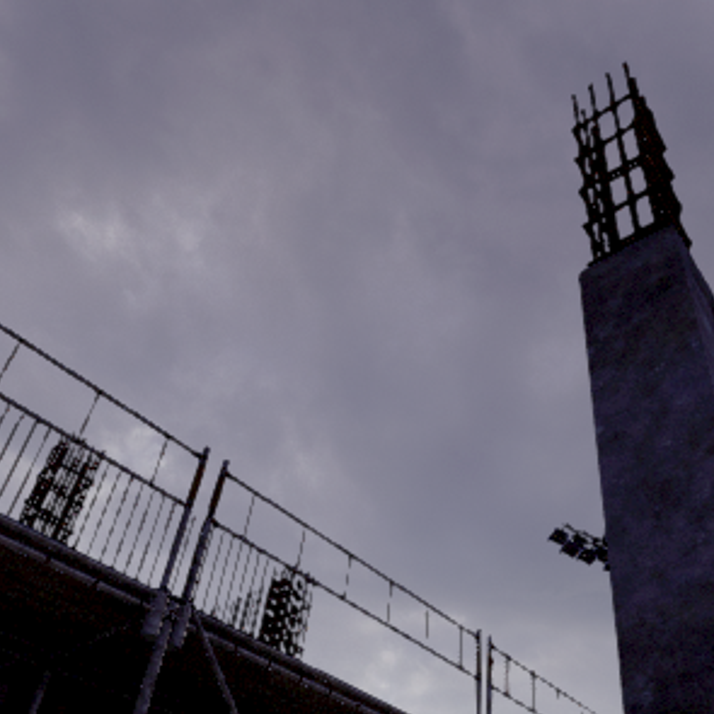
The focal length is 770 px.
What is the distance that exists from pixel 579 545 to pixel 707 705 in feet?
66.7

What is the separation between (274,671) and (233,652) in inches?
29.2

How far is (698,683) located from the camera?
2.45 meters

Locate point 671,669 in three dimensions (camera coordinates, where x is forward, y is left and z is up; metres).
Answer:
(2.56, -1.14, -1.14)

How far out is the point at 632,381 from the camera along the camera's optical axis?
3635mm

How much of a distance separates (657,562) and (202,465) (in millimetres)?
4591

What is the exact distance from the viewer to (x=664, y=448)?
3.23 metres

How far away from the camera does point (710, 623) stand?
2564 millimetres

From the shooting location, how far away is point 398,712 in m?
7.06

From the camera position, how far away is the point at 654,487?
3.14 m

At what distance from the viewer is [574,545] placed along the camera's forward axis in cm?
2059

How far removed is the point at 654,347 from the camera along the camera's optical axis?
368 centimetres

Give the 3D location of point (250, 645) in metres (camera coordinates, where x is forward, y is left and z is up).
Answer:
(6.28, 0.84, -2.33)

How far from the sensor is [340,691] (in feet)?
22.7

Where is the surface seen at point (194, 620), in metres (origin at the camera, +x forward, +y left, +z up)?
(5.93, 1.18, -1.99)
